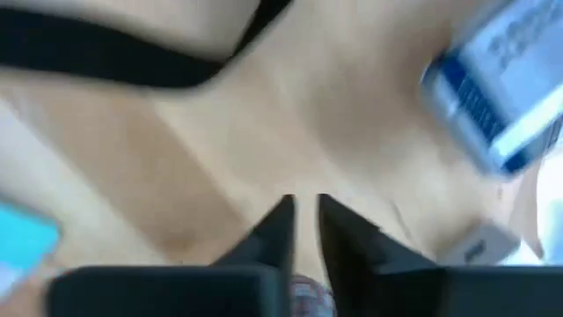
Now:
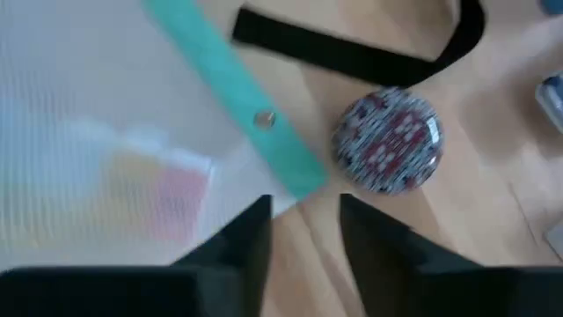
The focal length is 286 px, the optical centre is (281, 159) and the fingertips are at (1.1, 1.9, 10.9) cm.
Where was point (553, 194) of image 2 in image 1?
[456, 207]
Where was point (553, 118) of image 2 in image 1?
[444, 127]
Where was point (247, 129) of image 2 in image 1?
out of view
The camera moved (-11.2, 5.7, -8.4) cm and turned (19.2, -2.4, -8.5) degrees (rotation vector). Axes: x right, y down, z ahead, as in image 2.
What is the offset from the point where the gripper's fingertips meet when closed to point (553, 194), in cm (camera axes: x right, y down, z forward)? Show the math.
In image 1: (456, 207)
Lens distortion: small
Without the rotation = (456, 207) rotated by (-19.2, 2.4, 8.5) degrees = (482, 352)
Shift in y = 352 − 194 = 158 px
Pixels from centre = 352 − 159 = 193 px
Depth = (focal length × move down − pixels from centre × move ahead) ÷ shift = (286 × 5.7 − 193 × (-8.4)) ÷ 158 = (1630.2 − (-1621.2)) ÷ 158 = 3251.4 ÷ 158 = 20.6 cm
Right of the camera ≈ 19.9 cm
Down from the camera ≈ 2.5 cm
Offset = (right, down, depth) − fingertips = (19.9, 2.5, 20.6) − (1.1, 1.9, 10.9) = (18.8, 0.6, 9.7) cm
Is that point where the fingertips would close? no
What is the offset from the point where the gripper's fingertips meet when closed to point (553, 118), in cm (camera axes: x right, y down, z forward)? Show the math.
In image 1: (444, 127)
Lens distortion: small
Without the rotation = (444, 127) rotated by (-19.2, 2.4, 8.5) degrees = (462, 252)
Shift in y = 252 − 118 = 134 px
Pixels from centre = 252 − 159 = 93 px
Depth = (focal length × move down − pixels from centre × move ahead) ÷ shift = (286 × 5.7 − 93 × (-8.4)) ÷ 134 = (1630.2 − (-781.2)) ÷ 134 = 2411.4 ÷ 134 = 18.0 cm
Right of the camera ≈ 17.4 cm
Down from the camera ≈ -2.6 cm
Offset = (right, down, depth) − fingertips = (17.4, -2.6, 18.0) − (1.1, 1.9, 10.9) = (16.3, -4.5, 7.1) cm
Is that point where the fingertips would close? no
